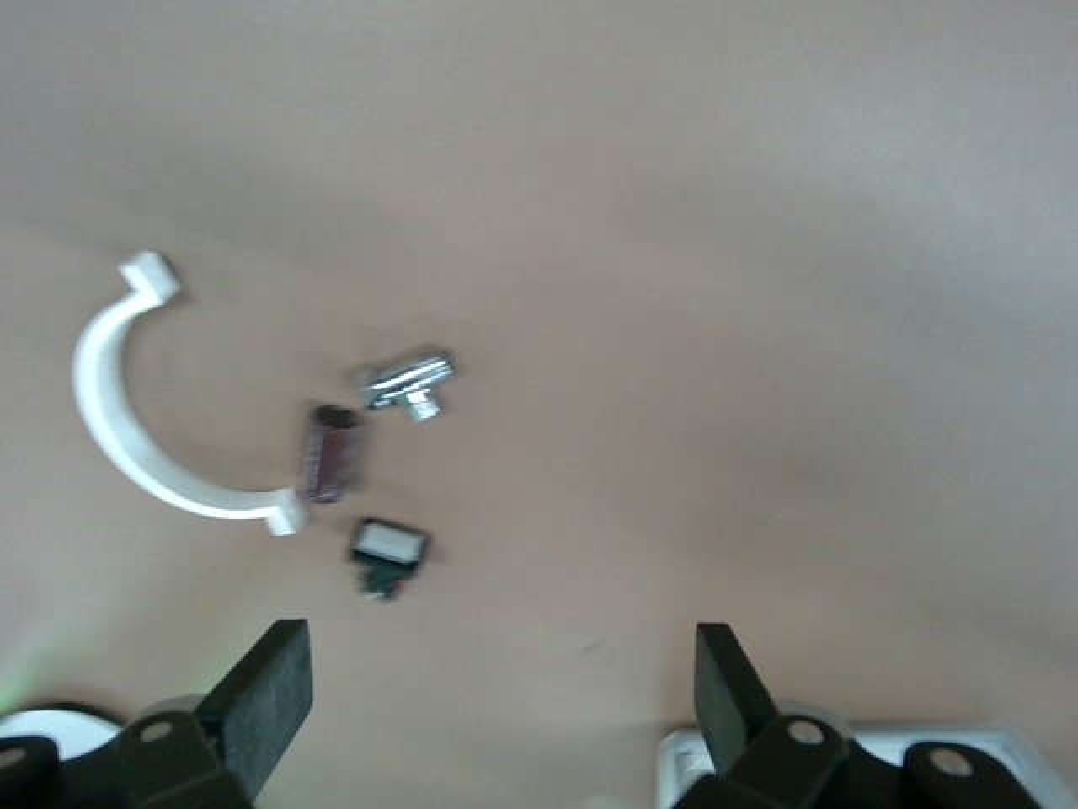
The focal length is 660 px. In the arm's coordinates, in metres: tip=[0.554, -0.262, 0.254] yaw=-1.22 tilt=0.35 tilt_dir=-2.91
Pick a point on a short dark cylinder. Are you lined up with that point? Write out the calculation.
Short dark cylinder: pixel (332, 452)
Spot straight below the gripper: (544, 333)
Error right in the picture ~ -0.136 m
Error up in the picture ~ -0.072 m
Picture right, in the arm's axes = (cos(yaw), sin(yaw)) = (cos(-1.22), sin(-1.22)) = (0.344, -0.939)
Picture up, in the arm's axes = (-sin(yaw), cos(yaw)) = (0.939, 0.344)
Move = error right * picture right + error up * picture up = -0.136 * (0.344, -0.939) + (-0.072) * (0.939, 0.344) = (-0.114, 0.103) m
New position = tip + move = (0.554, -0.262) + (-0.114, 0.103) = (0.440, -0.159) m
Length of the move = sqrt((-0.114)**2 + 0.103**2) = 0.154 m
Lined up (within 0.02 m)? 0.154 >= 0.02, so no
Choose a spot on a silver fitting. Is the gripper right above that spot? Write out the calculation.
Silver fitting: pixel (408, 381)
Spot straight below the gripper: (544, 333)
Error right in the picture ~ -0.082 m
Error up in the picture ~ -0.024 m
Picture right, in the arm's axes = (cos(yaw), sin(yaw)) = (cos(-1.22), sin(-1.22)) = (0.344, -0.939)
Picture up, in the arm's axes = (-sin(yaw), cos(yaw)) = (0.939, 0.344)
Move = error right * picture right + error up * picture up = -0.082 * (0.344, -0.939) + (-0.024) * (0.939, 0.344) = (-0.051, 0.069) m
New position = tip + move = (0.554, -0.262) + (-0.051, 0.069) = (0.503, -0.193) m
Length of the move = sqrt((-0.051)**2 + 0.069**2) = 0.086 m
Lined up (within 0.02 m)? 0.086 >= 0.02, so no
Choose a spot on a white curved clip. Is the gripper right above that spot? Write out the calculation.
White curved clip: pixel (127, 423)
Spot straight below the gripper: (544, 333)
Error right in the picture ~ -0.283 m
Error up in the picture ~ -0.063 m
Picture right, in the arm's axes = (cos(yaw), sin(yaw)) = (cos(-1.22), sin(-1.22)) = (0.344, -0.939)
Picture up, in the arm's axes = (-sin(yaw), cos(yaw)) = (0.939, 0.344)
Move = error right * picture right + error up * picture up = -0.283 * (0.344, -0.939) + (-0.063) * (0.939, 0.344) = (-0.157, 0.244) m
New position = tip + move = (0.554, -0.262) + (-0.157, 0.244) = (0.397, -0.018) m
Length of the move = sqrt((-0.157)**2 + 0.244**2) = 0.290 m
Lined up (within 0.02 m)? 0.290 >= 0.02, so no
